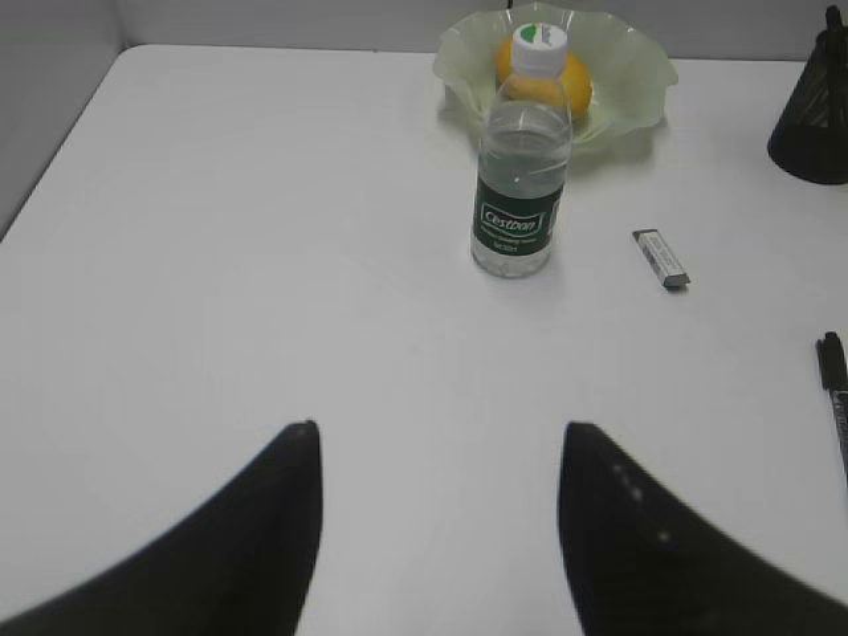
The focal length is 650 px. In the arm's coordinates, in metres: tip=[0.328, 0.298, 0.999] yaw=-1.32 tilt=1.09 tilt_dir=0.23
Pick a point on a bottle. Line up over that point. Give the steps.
Bottle: pixel (520, 174)
Spot straight below the gripper: below the picture
Offset right in the picture ≈ 0.062 m
Offset up in the picture ≈ 0.275 m
Picture right, in the arm's axes = (cos(yaw), sin(yaw)) = (cos(-1.32), sin(-1.32)) = (0.248, -0.969)
Picture up, in the arm's axes = (-sin(yaw), cos(yaw)) = (0.969, 0.248)
Move = offset right · picture right + offset up · picture up = 0.062 · (0.248, -0.969) + 0.275 · (0.969, 0.248) = (0.282, 0.008) m
Target = tip + move = (0.328, 0.298) + (0.282, 0.008) = (0.610, 0.306) m
Length of the move = √(0.282² + 0.008²) = 0.282 m
Already lined up (within 0.02 m)? 0.282 ≥ 0.02, so no
